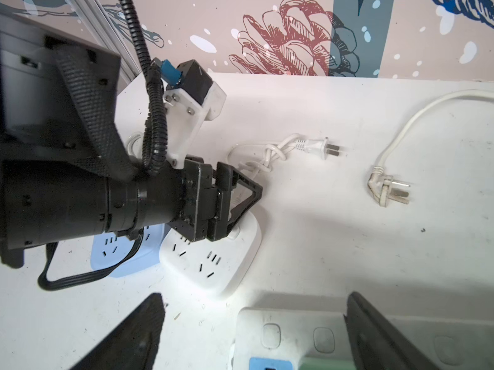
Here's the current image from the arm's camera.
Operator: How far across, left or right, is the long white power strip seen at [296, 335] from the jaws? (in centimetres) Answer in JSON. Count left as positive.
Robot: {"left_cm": -3.5}
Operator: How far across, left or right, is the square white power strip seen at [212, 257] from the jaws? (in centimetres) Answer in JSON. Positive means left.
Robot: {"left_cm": 4.2}
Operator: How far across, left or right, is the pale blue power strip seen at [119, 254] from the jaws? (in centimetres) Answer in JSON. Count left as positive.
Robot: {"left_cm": 15.6}
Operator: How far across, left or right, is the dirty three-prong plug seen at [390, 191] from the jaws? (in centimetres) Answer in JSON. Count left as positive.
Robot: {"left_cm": -15.0}
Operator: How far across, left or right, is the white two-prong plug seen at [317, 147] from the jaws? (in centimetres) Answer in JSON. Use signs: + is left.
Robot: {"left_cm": -9.3}
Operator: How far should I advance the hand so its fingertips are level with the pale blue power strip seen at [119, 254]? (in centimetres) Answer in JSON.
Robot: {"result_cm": 12.3}
